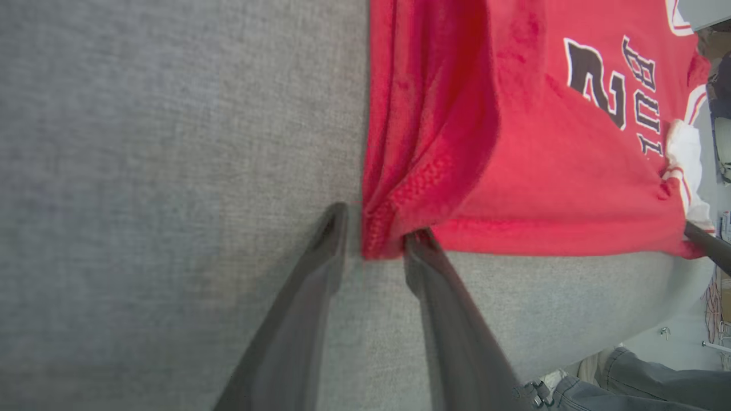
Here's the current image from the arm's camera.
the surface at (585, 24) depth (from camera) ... 16.6 centimetres
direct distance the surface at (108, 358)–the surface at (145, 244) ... 3.3 centimetres
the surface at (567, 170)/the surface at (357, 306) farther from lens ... The surface at (567, 170)
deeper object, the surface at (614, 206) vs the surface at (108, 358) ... The surface at (614, 206)
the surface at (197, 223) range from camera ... 7.8 centimetres
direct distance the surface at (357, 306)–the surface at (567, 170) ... 13.5 centimetres
